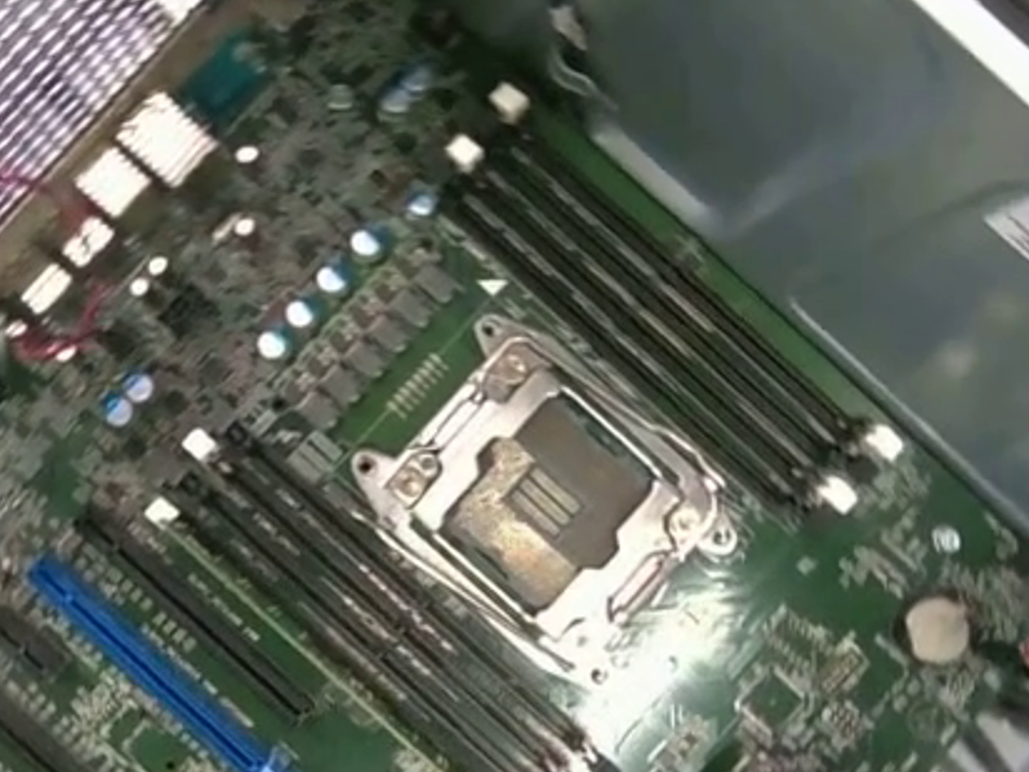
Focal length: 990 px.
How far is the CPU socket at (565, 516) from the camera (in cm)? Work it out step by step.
Physical span ≈ 8.4 cm
Opposite edges: (446, 405), (651, 596)
Apparent span = √((651 - 446)² + (596 - 405)²) = 280 px
Distance from the camera = focal length · physical span / apparent span = 990 · 8.4 / 280 = 29.7 cm
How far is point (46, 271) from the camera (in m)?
0.285
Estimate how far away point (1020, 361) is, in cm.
23.2
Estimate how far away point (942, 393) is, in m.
0.271
